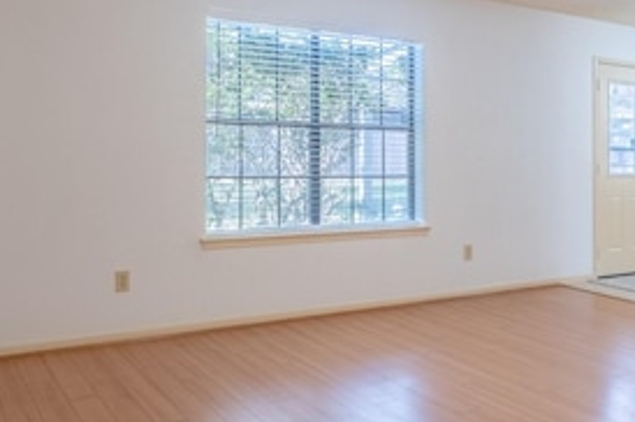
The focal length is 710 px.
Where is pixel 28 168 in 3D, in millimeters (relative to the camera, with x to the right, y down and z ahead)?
(-1600, -235, 4004)

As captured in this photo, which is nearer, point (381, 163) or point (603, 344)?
point (603, 344)

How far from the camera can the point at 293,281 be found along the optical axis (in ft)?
16.0

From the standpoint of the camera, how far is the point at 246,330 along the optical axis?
15.1ft

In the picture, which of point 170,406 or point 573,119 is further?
point 573,119

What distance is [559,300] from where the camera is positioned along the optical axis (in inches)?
219

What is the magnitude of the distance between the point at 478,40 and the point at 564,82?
3.50ft

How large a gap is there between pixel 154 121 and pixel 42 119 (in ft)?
2.07

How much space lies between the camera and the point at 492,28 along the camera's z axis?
579 centimetres

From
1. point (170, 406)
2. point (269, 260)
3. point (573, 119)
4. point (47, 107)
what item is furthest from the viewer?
point (573, 119)

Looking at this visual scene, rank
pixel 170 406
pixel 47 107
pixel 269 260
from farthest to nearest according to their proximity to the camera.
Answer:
pixel 269 260, pixel 47 107, pixel 170 406

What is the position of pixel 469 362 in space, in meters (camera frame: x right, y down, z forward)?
(0.85, 0.85, 3.89)

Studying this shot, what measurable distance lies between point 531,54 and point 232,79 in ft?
9.18

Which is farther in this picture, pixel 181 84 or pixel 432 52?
pixel 432 52

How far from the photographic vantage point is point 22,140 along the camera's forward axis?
3.98m

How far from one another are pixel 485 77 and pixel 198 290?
294 centimetres

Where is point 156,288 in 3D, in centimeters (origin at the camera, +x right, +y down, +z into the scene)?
(-99, 48, 439)

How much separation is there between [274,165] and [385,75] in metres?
1.16

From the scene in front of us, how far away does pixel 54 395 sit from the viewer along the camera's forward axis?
3.35 meters

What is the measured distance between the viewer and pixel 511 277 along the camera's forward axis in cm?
595

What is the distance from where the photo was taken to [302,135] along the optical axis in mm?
4939

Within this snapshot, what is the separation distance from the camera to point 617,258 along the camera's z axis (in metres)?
6.63

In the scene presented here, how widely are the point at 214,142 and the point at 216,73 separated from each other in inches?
17.6
